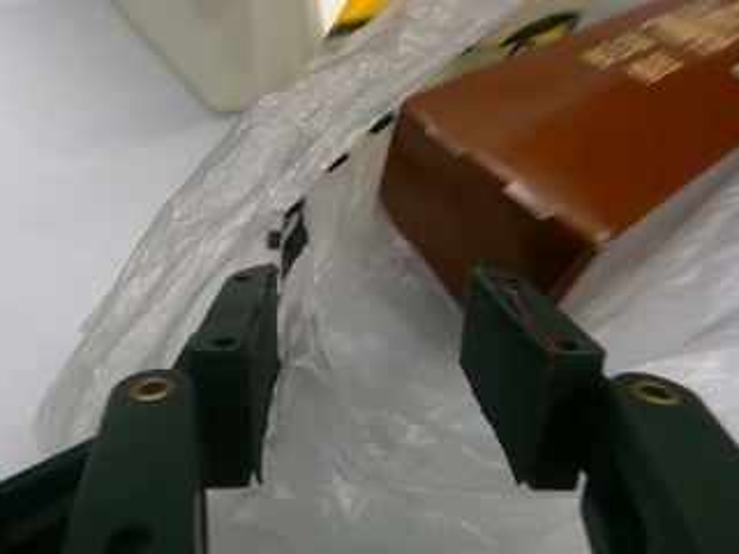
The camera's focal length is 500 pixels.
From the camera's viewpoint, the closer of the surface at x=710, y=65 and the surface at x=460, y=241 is the surface at x=460, y=241.
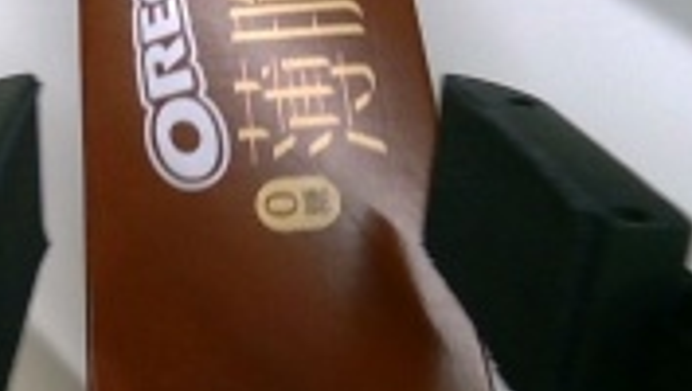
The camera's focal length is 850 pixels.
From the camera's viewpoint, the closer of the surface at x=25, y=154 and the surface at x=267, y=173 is the surface at x=25, y=154.
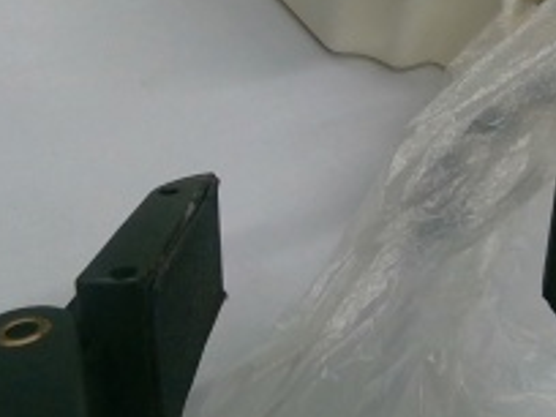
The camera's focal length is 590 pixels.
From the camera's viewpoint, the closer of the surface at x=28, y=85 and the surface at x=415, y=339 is the surface at x=415, y=339.
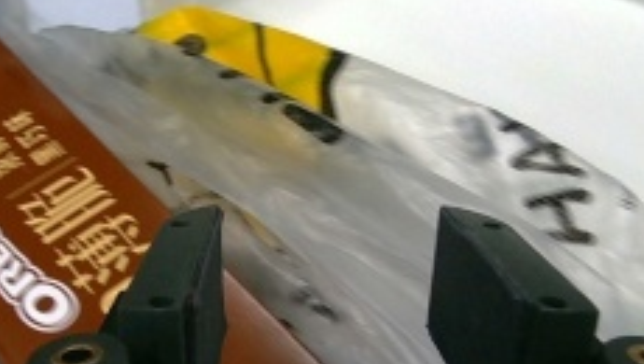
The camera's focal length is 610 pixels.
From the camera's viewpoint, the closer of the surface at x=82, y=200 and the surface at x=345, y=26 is the surface at x=82, y=200.
